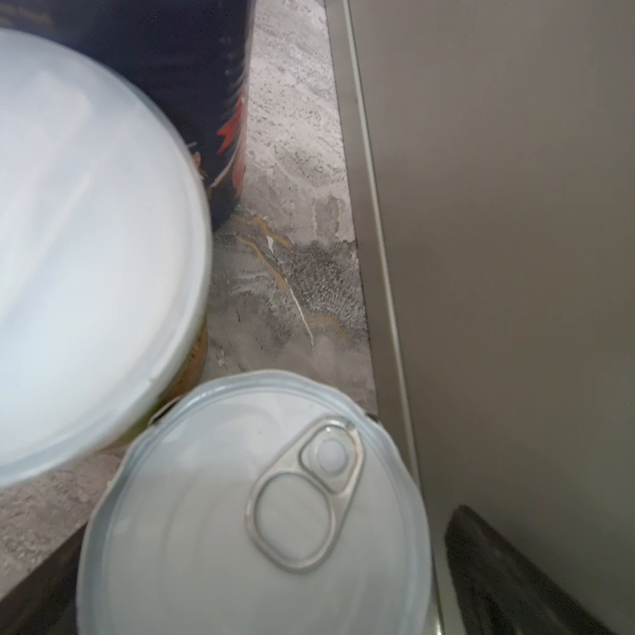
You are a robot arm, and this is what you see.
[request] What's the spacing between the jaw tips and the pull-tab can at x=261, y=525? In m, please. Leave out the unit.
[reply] 0.019
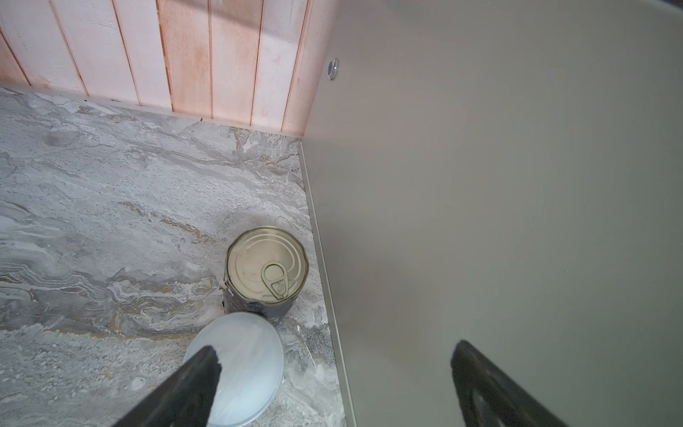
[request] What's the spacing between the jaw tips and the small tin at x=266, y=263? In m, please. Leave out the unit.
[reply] 0.137
